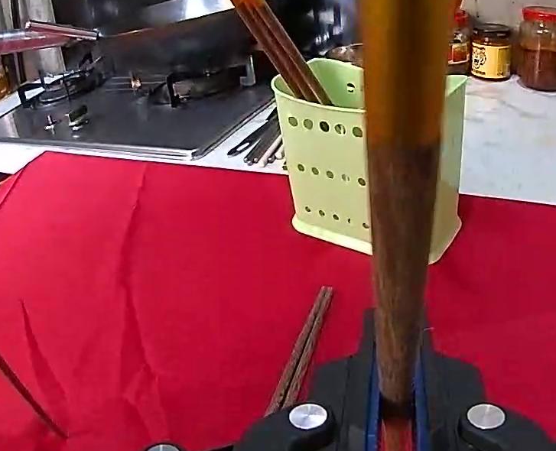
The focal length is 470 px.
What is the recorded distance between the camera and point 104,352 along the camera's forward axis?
1.112 ft

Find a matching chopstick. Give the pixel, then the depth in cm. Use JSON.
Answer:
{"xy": [404, 160], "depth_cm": 4.3}

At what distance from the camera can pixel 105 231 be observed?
481mm

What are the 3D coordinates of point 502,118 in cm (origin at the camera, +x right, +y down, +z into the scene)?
(30.0, -14.6, 57.3)

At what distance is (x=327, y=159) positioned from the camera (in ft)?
1.171

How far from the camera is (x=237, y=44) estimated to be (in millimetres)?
678

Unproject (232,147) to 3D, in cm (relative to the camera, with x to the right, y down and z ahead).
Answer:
(-6.1, -10.0, 60.7)

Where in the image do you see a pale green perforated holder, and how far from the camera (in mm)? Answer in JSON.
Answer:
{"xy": [326, 160], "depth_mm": 359}

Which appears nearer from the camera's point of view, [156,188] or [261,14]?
[261,14]

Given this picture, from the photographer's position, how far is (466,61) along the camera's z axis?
70.3 centimetres

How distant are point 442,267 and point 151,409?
0.791 feet

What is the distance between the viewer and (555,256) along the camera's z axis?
333mm

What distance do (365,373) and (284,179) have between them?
0.424 m

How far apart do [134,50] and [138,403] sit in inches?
20.37

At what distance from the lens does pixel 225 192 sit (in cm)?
50.2

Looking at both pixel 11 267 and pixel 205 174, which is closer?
pixel 11 267

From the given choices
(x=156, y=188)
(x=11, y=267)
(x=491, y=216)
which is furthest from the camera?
(x=156, y=188)

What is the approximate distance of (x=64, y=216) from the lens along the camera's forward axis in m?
0.522

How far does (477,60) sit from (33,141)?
78.6cm
